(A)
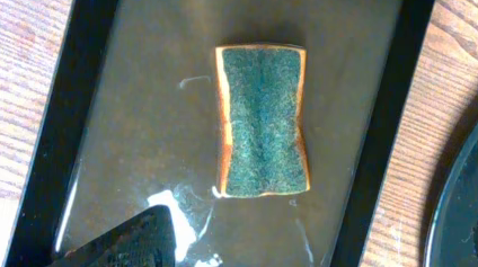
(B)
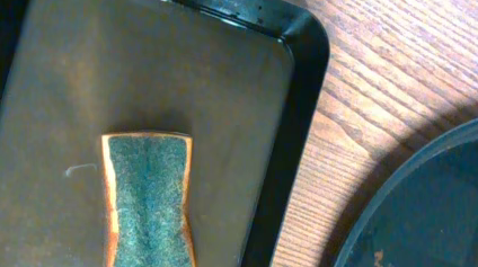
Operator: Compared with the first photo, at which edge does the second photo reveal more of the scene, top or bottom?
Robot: Top
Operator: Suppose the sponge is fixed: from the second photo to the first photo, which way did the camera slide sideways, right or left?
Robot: Left
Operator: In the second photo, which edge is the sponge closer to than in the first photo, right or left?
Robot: Left
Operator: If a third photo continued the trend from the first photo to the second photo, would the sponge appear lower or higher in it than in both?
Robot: Lower
